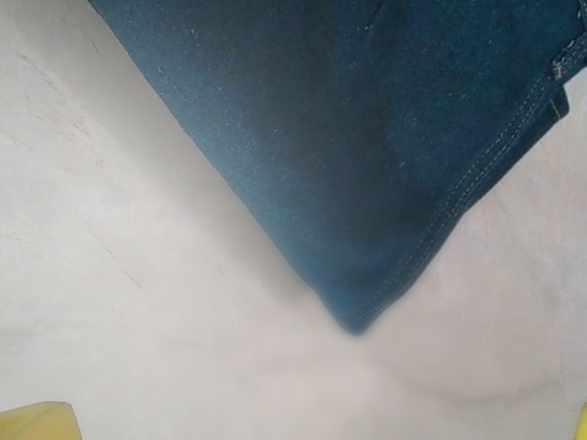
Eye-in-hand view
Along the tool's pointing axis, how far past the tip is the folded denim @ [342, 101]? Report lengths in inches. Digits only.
5.3
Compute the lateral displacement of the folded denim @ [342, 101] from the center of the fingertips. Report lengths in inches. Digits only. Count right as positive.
+0.3
